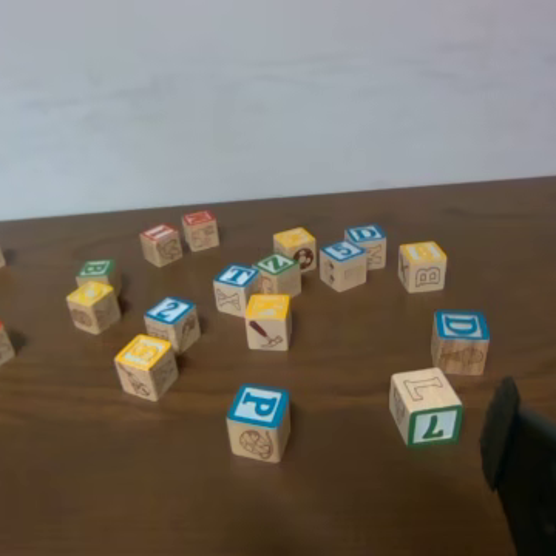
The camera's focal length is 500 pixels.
(1) To push the yellow-faced cube near [145, 363] off the farther of the photo's left and right edges, which side of it do I poke, left or right?
Solution: Left
(2) If I pad the canvas so the yellow-faced cube near [145, 363] ends up centred, which side needs the extra padding, left or right?
Solution: Left
